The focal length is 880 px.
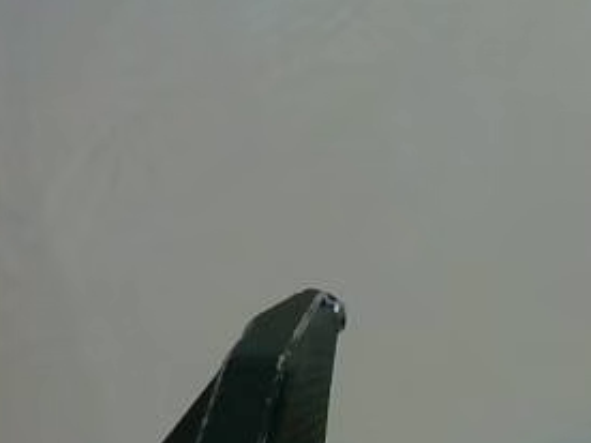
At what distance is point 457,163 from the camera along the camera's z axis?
1.124ft

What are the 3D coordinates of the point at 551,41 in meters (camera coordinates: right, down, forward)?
(0.108, -0.077, 0.356)

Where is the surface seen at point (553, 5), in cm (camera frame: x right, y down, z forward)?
(11.2, -9.5, 36.4)

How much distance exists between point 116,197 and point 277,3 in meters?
0.114

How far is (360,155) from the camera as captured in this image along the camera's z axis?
14.08 inches

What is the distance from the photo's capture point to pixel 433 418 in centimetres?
30.5

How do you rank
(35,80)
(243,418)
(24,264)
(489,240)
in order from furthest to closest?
(35,80) > (24,264) > (489,240) > (243,418)

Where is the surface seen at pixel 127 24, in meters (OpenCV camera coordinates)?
(-0.077, -0.093, 0.428)

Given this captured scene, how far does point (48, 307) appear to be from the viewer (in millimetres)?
370

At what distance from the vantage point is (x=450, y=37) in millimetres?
370

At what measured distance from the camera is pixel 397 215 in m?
0.341

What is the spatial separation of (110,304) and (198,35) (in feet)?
0.432

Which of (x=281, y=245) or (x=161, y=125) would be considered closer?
(x=281, y=245)

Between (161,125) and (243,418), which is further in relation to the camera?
(161,125)

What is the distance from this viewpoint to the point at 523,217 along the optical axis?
1.066 ft

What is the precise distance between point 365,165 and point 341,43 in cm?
6.5

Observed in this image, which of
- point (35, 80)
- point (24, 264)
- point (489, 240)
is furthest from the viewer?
point (35, 80)

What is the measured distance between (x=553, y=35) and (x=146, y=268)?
195 mm

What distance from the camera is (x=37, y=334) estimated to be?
0.365 metres

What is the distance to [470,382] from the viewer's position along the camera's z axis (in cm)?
30.6

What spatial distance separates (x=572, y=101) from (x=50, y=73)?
0.242 m

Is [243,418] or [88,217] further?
[88,217]

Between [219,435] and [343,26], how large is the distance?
12.93 inches
